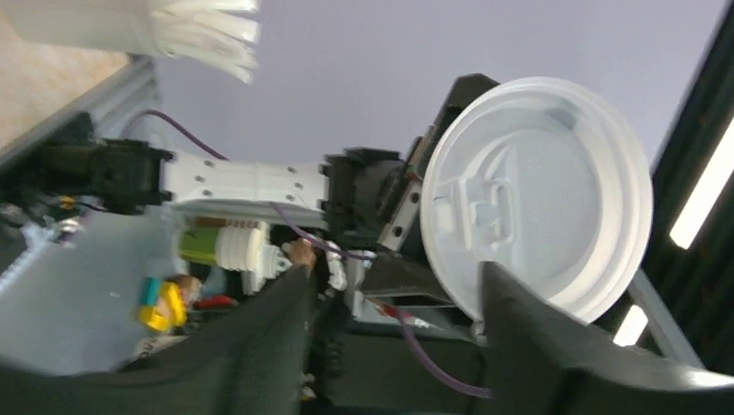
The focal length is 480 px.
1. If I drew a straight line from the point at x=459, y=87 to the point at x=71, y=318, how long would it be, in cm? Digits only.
66.2
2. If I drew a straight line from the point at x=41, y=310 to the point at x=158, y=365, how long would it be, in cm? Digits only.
66.5
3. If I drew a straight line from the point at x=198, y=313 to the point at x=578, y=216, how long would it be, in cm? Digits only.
103.1
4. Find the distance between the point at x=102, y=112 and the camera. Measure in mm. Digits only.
711
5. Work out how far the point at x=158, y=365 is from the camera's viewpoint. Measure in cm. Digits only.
7.3
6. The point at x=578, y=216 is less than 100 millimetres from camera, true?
no
